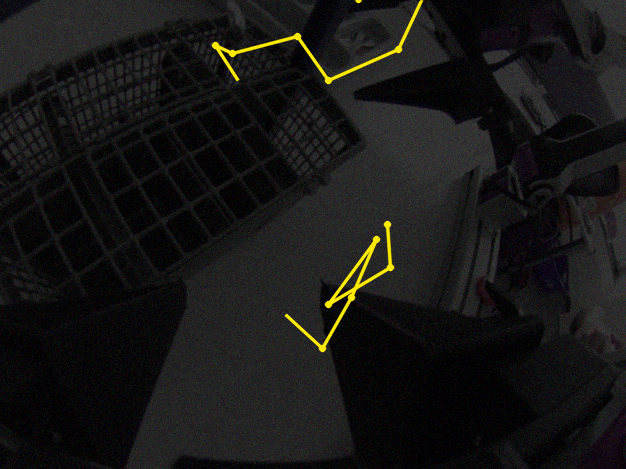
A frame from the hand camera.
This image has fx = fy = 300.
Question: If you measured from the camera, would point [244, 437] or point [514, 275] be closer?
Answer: Point [244, 437]

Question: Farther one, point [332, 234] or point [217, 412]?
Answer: Point [332, 234]

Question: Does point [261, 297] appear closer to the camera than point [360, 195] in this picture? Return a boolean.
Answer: True

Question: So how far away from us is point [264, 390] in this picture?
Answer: 225 millimeters

